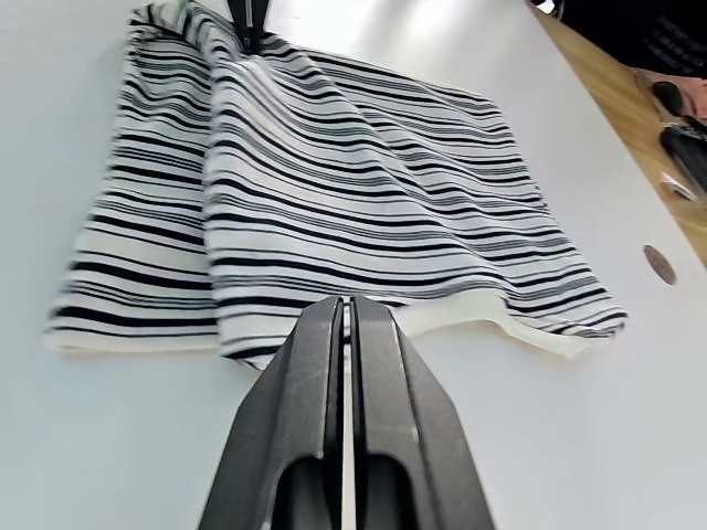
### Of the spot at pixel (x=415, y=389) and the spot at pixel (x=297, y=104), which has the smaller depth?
spot at pixel (x=415, y=389)

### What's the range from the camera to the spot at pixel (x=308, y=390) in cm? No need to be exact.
6

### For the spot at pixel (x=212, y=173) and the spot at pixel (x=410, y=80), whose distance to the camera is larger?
spot at pixel (x=410, y=80)

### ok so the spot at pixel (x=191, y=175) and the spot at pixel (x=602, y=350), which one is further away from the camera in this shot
spot at pixel (x=602, y=350)

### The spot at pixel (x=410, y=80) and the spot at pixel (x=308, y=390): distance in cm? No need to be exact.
34

